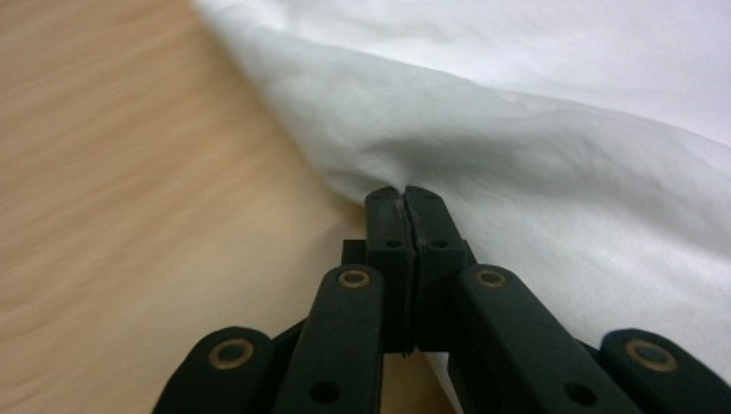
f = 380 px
<question>Say the depth of pixel (671, 102).</question>
<answer>The estimated depth of pixel (671, 102) from the camera is 13.6 centimeters.</answer>
<question>what is distance of pixel (524, 187) to the camera</question>
<answer>The camera sees pixel (524, 187) at a depth of 11.5 centimeters.</answer>
<question>Is pixel (12, 218) less than 6 centimeters away from where the picture was taken?</question>
<answer>no</answer>
<question>Based on this photo, what's the distance between pixel (454, 64) and pixel (524, 187)?</question>
<answer>The distance from pixel (454, 64) to pixel (524, 187) is 6.1 centimeters.</answer>
